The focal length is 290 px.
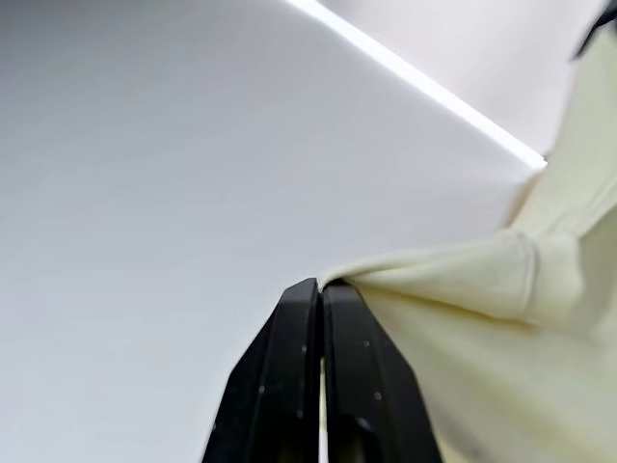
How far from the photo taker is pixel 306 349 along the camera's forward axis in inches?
2.52

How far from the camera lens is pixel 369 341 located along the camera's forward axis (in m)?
0.066

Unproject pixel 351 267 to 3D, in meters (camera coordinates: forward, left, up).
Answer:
(0.088, -0.012, -0.005)

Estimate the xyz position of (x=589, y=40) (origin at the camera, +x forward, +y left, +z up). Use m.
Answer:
(0.230, -0.225, 0.171)

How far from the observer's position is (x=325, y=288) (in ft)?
0.291

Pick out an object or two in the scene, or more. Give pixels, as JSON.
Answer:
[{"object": "pale backdrop", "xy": [146, 145]}]

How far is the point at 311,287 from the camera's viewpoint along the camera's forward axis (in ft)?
0.282

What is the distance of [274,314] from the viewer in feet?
0.241

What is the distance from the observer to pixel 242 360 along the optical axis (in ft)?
0.210

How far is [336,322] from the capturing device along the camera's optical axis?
71 millimetres

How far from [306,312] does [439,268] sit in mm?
47

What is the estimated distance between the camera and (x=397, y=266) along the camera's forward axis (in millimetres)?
91
